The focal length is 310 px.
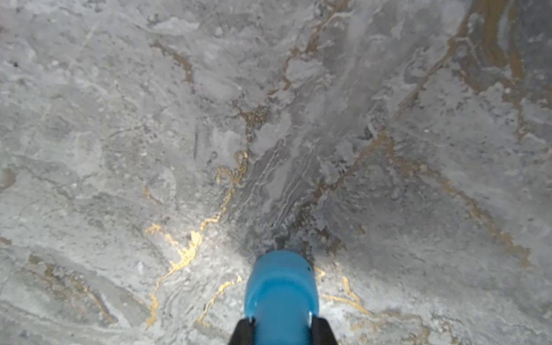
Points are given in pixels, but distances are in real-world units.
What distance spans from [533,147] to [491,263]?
0.042 m

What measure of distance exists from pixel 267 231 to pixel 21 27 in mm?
105

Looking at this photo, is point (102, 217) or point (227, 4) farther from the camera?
point (102, 217)

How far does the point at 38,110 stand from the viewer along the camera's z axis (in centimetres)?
11.2

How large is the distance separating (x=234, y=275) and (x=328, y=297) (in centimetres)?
3.8

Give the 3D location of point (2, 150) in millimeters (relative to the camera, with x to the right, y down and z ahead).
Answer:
(-98, -8, 116)

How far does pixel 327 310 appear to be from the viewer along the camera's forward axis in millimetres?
126

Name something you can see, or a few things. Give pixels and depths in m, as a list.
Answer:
- blue plastic stamp [280,296]: 0.098 m

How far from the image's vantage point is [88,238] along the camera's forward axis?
0.405 feet

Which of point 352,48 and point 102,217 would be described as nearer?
point 352,48

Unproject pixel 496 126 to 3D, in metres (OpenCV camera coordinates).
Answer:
(0.075, -0.015, 0.104)

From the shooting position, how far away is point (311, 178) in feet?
0.368

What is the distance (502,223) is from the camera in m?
0.112

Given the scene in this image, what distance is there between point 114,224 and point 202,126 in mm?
50

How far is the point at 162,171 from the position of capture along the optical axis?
0.115 metres

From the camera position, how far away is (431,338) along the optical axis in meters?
0.127

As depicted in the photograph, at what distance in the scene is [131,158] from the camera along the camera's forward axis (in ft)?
0.375
